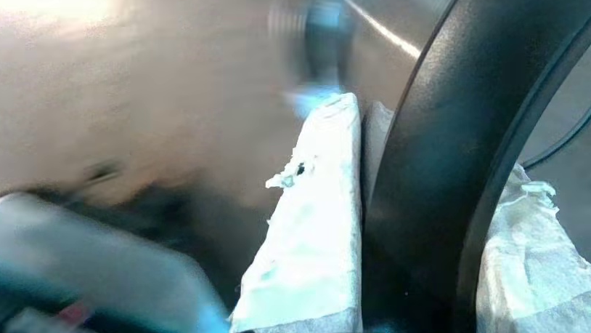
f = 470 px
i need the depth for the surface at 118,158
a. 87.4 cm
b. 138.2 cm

a

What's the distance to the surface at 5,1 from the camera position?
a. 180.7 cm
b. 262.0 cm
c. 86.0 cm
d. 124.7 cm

c

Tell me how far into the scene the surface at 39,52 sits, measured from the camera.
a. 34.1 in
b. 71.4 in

a

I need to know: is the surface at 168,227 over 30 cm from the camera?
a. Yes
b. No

a

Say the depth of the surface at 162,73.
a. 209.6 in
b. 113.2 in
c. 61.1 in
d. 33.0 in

d

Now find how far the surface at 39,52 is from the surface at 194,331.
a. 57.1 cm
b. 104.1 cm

a

